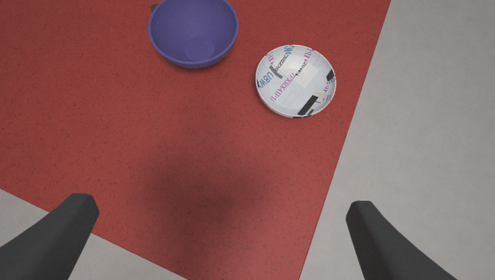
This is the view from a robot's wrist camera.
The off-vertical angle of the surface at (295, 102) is 90 degrees.
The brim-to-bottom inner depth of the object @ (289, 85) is 3 cm.
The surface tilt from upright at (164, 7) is 14 degrees.
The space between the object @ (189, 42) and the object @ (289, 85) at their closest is 4 cm.
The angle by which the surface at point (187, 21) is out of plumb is 41 degrees.
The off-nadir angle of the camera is 17 degrees.
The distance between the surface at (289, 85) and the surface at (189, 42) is 18 cm.
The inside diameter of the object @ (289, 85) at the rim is 11 cm.
